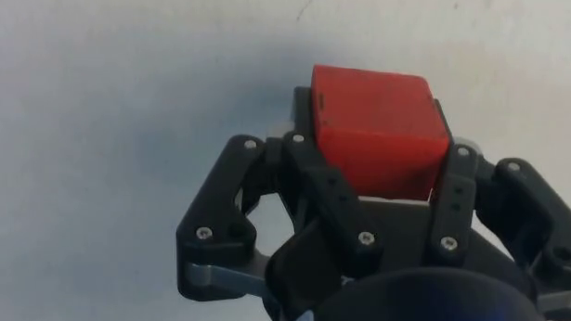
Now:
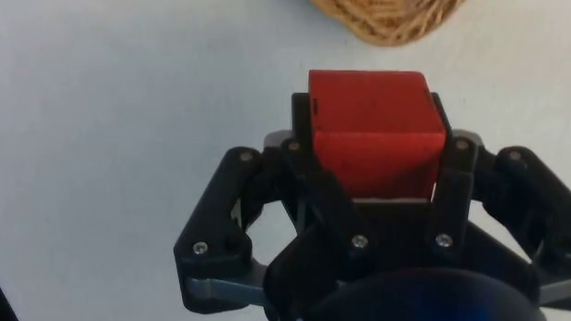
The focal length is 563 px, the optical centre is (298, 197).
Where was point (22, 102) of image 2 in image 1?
out of view
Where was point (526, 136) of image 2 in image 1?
out of view
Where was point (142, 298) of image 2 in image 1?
[24, 170]
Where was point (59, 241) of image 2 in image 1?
out of view
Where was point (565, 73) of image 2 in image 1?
out of view
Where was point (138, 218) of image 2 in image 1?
[4, 20]
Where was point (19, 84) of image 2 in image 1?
out of view
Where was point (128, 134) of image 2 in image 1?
out of view
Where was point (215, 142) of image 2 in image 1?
out of view
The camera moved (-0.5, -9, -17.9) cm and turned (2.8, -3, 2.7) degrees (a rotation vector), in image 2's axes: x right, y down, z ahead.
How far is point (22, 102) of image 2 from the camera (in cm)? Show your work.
Same point in image 1: out of view, so can't triangulate
Depth: about 42.2 cm
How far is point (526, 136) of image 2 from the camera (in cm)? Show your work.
Same point in image 1: out of view, so can't triangulate
Depth: about 45.5 cm
